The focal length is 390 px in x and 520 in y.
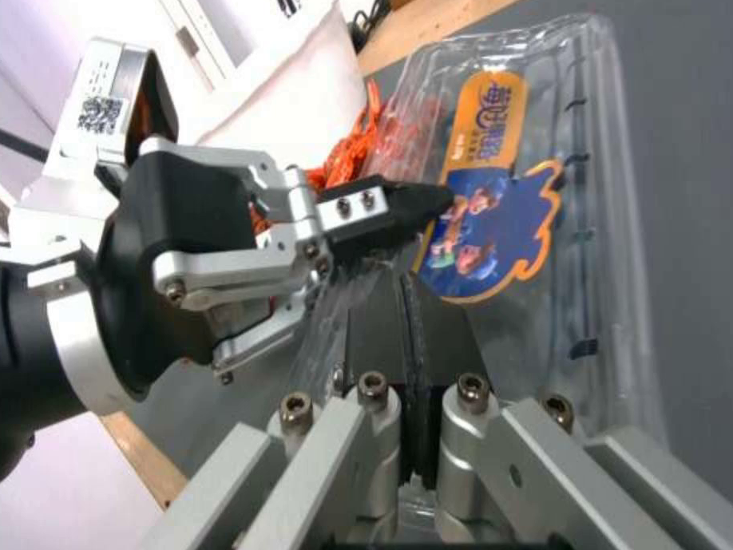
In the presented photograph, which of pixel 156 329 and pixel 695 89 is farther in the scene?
pixel 695 89

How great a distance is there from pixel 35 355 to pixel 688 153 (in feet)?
0.797

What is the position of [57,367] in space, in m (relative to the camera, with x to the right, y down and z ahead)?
(-0.094, 0.021, 0.117)

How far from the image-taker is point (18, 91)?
87.4 cm

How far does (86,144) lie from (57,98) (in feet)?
3.314

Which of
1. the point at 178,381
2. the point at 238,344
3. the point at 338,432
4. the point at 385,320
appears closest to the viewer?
the point at 338,432

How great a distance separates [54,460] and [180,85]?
61.7 centimetres

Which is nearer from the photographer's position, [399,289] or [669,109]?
[399,289]

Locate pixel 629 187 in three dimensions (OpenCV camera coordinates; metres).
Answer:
(0.113, -0.028, 0.165)

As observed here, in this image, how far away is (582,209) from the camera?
0.557 ft

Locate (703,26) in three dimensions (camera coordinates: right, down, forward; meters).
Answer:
(0.173, -0.096, 0.199)

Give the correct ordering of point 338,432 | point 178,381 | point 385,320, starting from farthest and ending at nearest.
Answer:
1. point 178,381
2. point 385,320
3. point 338,432

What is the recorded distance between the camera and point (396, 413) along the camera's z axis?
0.287 feet

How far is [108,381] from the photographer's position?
122mm

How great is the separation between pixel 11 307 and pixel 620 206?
219 mm

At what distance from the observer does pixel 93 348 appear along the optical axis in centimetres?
11.6

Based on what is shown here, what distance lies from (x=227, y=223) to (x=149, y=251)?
0.090ft

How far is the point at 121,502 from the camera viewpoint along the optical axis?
0.820 meters

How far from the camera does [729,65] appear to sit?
6.86 inches

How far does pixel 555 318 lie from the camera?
0.151 m

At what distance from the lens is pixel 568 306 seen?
0.150 m

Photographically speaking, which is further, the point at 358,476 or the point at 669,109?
the point at 669,109

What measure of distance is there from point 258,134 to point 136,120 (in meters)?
0.203
